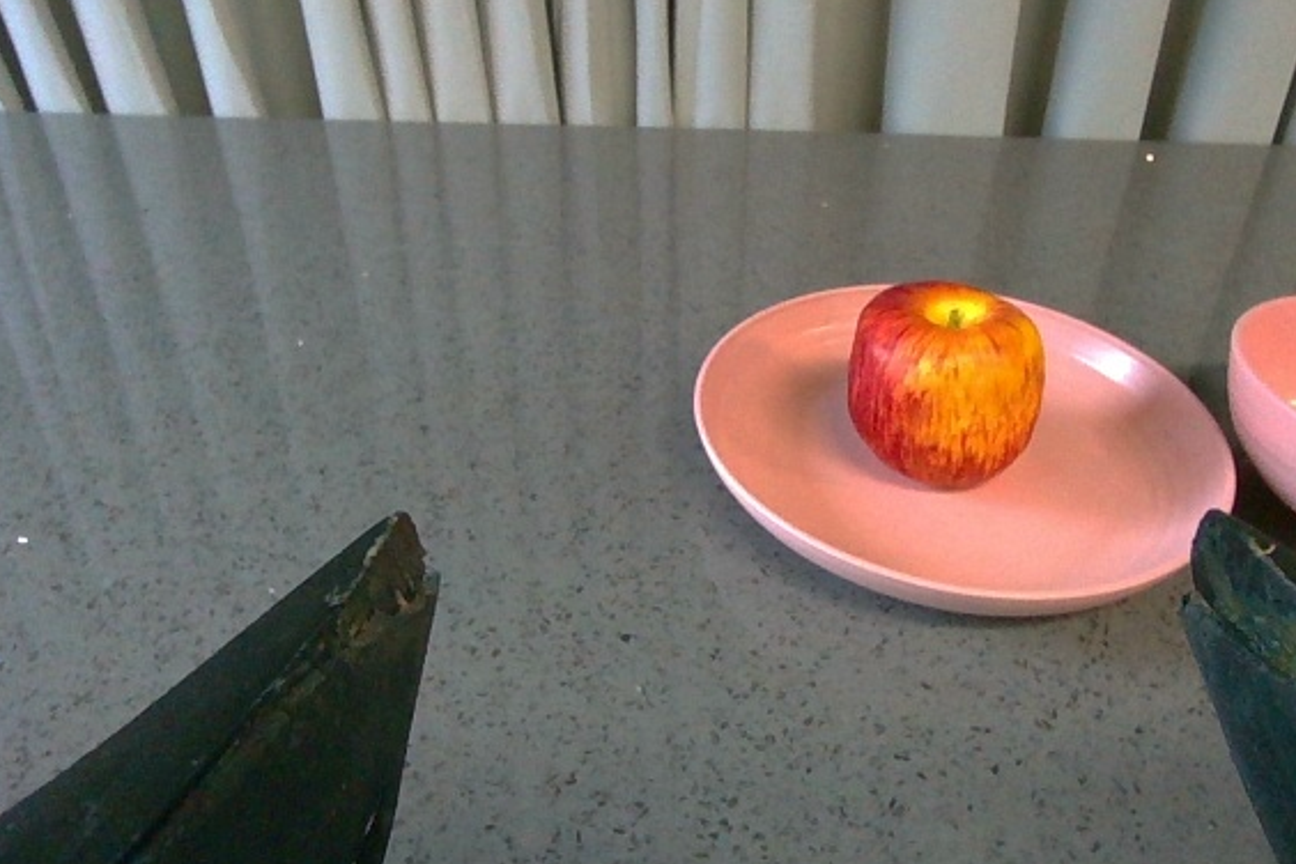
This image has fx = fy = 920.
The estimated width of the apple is 66 millimeters.
